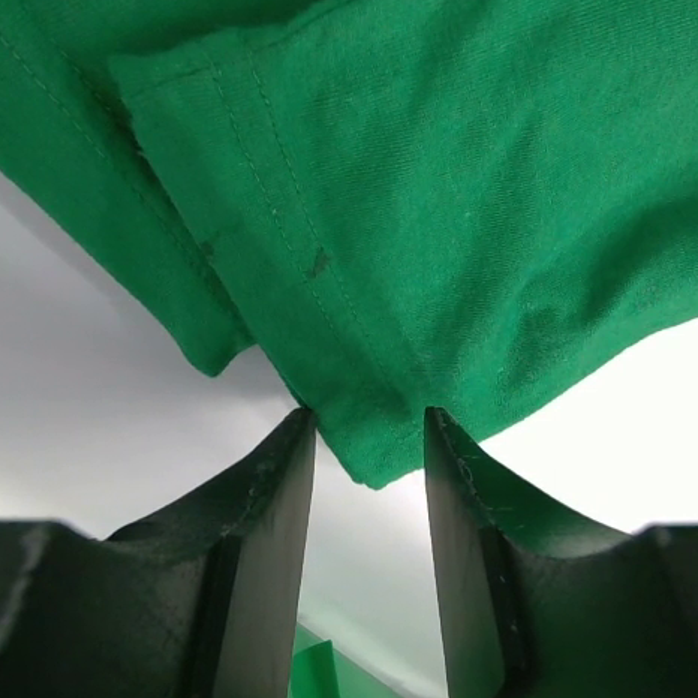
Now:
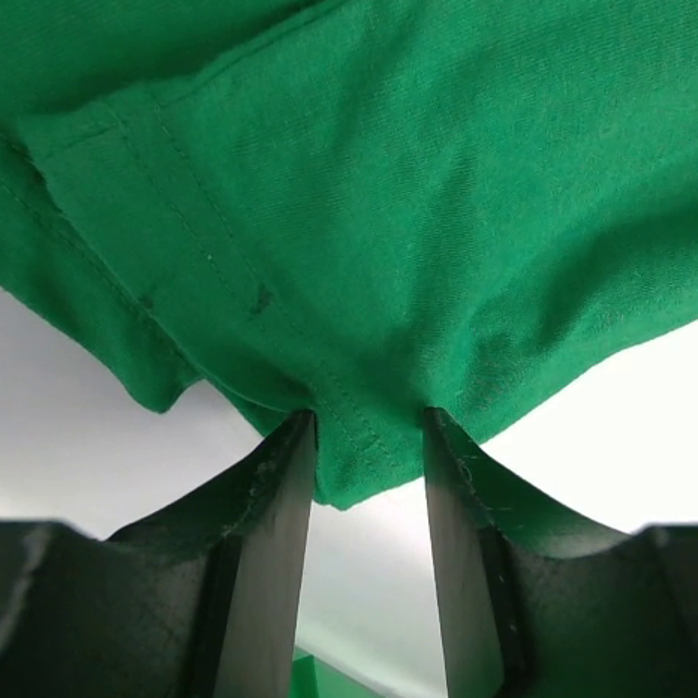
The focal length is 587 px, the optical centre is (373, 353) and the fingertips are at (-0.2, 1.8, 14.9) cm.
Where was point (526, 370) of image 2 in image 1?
[569, 346]
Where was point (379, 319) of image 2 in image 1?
[430, 290]
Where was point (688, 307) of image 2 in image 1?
out of view
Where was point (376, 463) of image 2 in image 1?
[409, 441]
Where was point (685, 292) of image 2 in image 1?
out of view
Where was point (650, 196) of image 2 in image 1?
[695, 177]
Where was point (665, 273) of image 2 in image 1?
out of view
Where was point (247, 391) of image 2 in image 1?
[294, 361]
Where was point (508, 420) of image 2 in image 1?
[546, 397]
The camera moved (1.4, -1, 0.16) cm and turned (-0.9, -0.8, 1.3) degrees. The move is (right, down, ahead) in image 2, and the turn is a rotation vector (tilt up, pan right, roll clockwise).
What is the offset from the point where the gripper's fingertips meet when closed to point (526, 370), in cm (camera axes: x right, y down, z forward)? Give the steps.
In image 1: (569, 346)
Lens distortion: small
Without the rotation = (569, 346) rotated by (0.9, 0.8, -1.3) degrees = (578, 332)
Parallax in x = 578 - 526 = 52 px
Pixels from centre = 578 - 373 = 205 px
Depth = (focal length * move right - pixels from centre * move ahead) / parallax = (587 * 1.4 - 205 * 0.16) / 52 = (821.8 - 32.8) / 52 = 789 / 52 = 15.2 cm
Right of the camera = (x - centre x) * depth / focal length = (526 - 373) * 15.2 / 587 = 4.0 cm
Down from the camera = (y - centre y) * depth / focal length = (370 - 353) * 15.2 / 587 = 0.4 cm
From the fingertips = (right, down, depth) - fingertips = (4.0, 0.4, 15.2) - (-0.2, 1.8, 14.9) = (4.2, -1.4, 0.3) cm
Would the fingertips close on that exact spot? maybe
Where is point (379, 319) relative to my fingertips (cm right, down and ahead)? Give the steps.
In image 1: (430, 290)
Lens distortion: small
Without the rotation = (430, 290) rotated by (0.9, 0.8, -1.3) degrees = (437, 279)
Parallax in x = 437 - 379 = 58 px
Pixels from centre = 437 - 373 = 64 px
Depth = (focal length * move right - pixels from centre * move ahead) / parallax = (587 * 1.4 - 64 * 0.16) / 58 = (821.8 - 10.24) / 58 = 811.56 / 58 = 14.0 cm
Right of the camera = (x - centre x) * depth / focal length = (379 - 373) * 14.0 / 587 = 0.1 cm
Down from the camera = (y - centre y) * depth / focal length = (319 - 353) * 14.0 / 587 = -0.8 cm
From the fingertips = (right, down, depth) - fingertips = (0.1, -0.8, 14.0) - (-0.2, 1.8, 14.9) = (0.3, -2.6, -0.9) cm
Would the fingertips close on that exact spot? no
